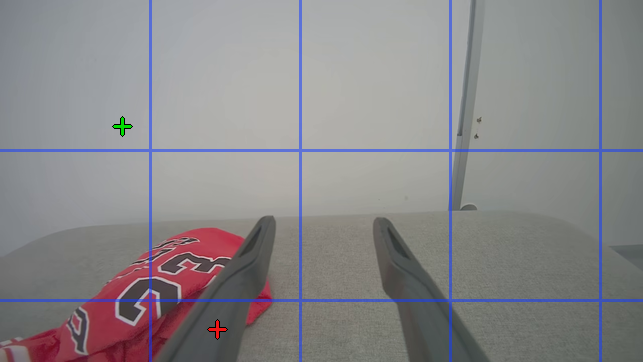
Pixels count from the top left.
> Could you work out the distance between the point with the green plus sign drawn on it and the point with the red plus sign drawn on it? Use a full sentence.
The real-world distance between the point with the green plus sign drawn on it and the point with the red plus sign drawn on it is approximately 690 millimetres.
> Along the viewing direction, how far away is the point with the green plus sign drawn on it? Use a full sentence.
Measured from the camera, the point with the green plus sign drawn on it is 571 millimetres away.
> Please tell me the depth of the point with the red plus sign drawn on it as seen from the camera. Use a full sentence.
The z-distance from the camera to the point with the red plus sign drawn on it is 63 millimetres.
